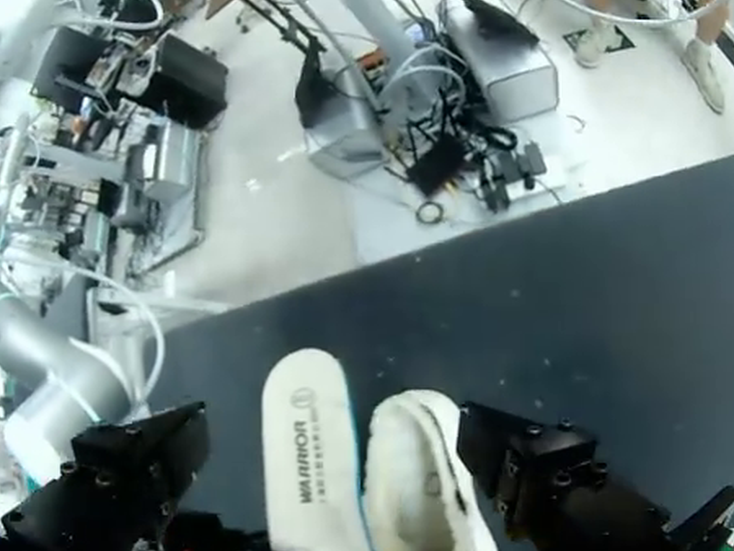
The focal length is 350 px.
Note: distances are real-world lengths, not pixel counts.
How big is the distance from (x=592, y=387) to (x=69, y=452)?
0.489 m

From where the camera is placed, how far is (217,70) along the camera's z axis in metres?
1.810

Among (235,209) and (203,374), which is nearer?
(203,374)

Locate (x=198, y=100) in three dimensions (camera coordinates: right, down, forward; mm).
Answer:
(-969, -1060, 1678)

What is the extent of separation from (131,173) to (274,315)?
1.642 meters

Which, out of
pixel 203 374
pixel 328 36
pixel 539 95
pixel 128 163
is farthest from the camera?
pixel 128 163

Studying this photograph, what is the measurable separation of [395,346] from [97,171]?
2.093 metres

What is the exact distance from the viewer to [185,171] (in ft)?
5.557

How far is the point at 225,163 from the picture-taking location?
171.9 centimetres

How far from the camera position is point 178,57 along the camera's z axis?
1506mm

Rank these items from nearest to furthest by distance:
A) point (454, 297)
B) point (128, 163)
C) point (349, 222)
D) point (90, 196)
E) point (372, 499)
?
point (372, 499) → point (454, 297) → point (349, 222) → point (128, 163) → point (90, 196)

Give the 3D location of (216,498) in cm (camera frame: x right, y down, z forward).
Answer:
(-23.4, 35.9, 43.1)

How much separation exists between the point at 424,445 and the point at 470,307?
0.127m

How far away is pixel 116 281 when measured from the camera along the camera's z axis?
2.231 metres

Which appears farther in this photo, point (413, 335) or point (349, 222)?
point (349, 222)

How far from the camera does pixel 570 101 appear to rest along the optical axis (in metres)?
0.910

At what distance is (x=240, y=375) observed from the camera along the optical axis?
0.430m

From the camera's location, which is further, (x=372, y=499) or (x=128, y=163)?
(x=128, y=163)

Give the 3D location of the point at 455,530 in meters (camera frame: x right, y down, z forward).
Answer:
(0.069, 0.178, 0.189)

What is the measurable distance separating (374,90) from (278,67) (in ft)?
3.635

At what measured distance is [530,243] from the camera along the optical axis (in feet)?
0.926

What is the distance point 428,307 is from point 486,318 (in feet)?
0.189

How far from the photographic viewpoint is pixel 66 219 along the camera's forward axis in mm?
2553
